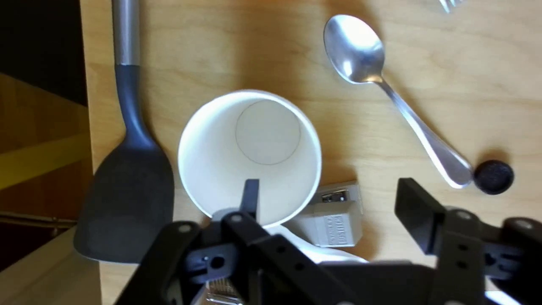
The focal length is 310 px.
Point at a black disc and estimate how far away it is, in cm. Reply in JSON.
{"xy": [493, 177], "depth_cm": 27.7}
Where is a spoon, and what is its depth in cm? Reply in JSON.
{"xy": [355, 49], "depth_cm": 25.5}
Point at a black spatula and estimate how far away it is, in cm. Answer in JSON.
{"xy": [126, 203], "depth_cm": 29.5}
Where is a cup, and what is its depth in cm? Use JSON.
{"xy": [271, 131], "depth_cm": 29.0}
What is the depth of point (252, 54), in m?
0.278
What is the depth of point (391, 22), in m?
0.261
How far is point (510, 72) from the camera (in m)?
0.260
